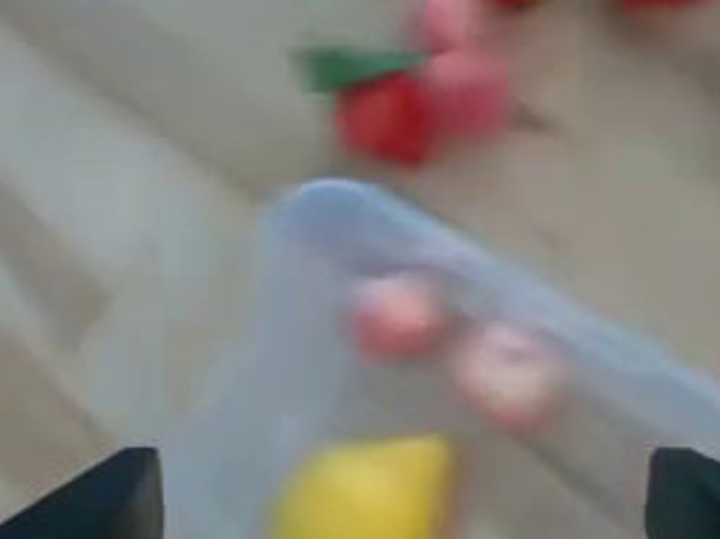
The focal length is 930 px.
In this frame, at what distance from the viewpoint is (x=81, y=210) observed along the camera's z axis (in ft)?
1.146

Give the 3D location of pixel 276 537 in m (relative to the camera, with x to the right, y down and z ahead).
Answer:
(-0.024, 0.076, 0.260)

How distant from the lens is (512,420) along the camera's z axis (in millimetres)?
267

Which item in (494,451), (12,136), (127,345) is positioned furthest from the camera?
(12,136)

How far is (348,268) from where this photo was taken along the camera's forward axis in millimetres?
311

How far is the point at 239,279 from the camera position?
1.059 feet

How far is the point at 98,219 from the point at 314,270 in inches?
3.51

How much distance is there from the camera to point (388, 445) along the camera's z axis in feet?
0.890

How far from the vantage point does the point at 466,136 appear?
30.1 cm

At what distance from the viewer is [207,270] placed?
327mm

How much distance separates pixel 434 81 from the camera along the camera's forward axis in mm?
293

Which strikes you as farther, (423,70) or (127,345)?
(127,345)

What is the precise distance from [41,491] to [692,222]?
9.41 inches

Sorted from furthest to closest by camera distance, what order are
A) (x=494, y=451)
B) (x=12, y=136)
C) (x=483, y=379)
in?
(x=12, y=136)
(x=494, y=451)
(x=483, y=379)

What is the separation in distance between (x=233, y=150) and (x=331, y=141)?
0.120 feet

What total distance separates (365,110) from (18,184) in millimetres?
151

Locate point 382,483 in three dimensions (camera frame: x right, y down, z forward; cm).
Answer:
(0.6, 6.1, 26.3)

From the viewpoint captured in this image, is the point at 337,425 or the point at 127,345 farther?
the point at 127,345

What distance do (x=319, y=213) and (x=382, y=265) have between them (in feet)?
0.097

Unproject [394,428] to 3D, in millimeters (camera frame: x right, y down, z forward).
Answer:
(11, 51, 295)

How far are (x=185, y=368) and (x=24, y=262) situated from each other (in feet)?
0.269

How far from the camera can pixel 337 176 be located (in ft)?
1.049
